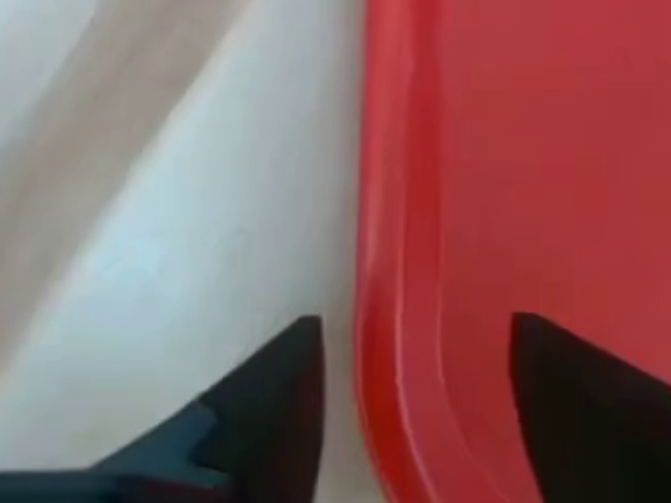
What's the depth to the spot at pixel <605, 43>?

The spot at pixel <605, 43> sits about 14.8 cm away.

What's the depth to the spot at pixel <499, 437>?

The spot at pixel <499, 437> sits about 13.5 cm away.

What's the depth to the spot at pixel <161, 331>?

The spot at pixel <161, 331> sits about 14.9 cm away.

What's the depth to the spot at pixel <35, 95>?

The spot at pixel <35, 95> sits about 15.2 cm away.

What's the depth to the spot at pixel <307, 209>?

The spot at pixel <307, 209> sits about 15.5 cm away.

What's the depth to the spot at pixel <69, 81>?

The spot at pixel <69, 81> sits about 15.4 cm away.

